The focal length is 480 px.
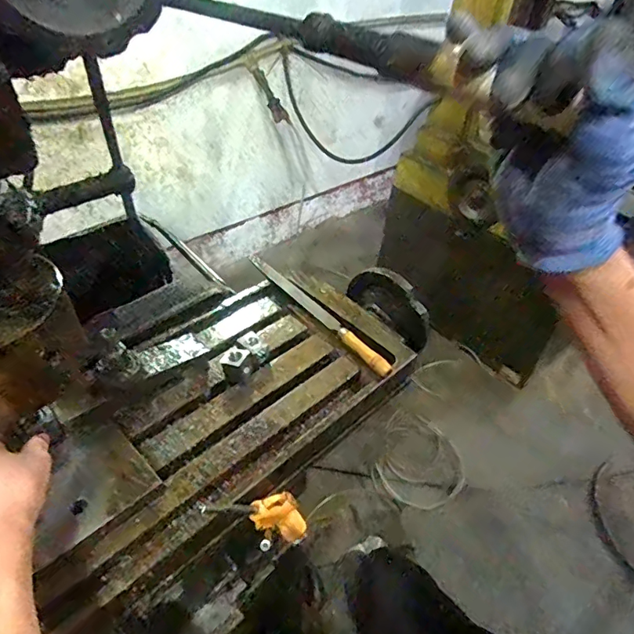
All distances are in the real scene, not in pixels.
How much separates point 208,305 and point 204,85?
4.176ft

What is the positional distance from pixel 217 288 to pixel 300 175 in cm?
158.6

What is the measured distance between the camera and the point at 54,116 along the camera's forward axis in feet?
4.52

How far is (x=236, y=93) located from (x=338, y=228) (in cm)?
75.7

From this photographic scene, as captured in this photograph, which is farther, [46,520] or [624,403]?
[46,520]

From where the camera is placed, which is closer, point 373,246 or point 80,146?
point 80,146

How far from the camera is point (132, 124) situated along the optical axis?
5.052ft

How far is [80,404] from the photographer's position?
47.9 cm

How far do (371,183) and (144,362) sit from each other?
2146 mm

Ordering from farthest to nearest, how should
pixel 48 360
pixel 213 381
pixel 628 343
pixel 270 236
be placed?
pixel 270 236, pixel 213 381, pixel 48 360, pixel 628 343

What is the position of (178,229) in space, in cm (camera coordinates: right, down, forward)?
(-54.0, -34.2, 188.4)

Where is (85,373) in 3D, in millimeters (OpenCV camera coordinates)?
(-235, 57, 493)

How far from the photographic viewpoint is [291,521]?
20.19 inches

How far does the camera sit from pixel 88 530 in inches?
16.11

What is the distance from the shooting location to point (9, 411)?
0.44 meters

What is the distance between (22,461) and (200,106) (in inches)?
60.51

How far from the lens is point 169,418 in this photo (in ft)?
1.70

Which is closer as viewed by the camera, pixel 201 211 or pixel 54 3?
pixel 54 3

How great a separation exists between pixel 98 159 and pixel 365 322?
1.24 metres

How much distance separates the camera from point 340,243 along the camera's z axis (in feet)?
7.38

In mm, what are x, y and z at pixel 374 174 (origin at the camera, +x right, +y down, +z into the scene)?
(300, -739, 2493)

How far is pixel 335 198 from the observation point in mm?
2363

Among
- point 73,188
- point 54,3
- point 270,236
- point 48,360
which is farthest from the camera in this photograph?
point 270,236
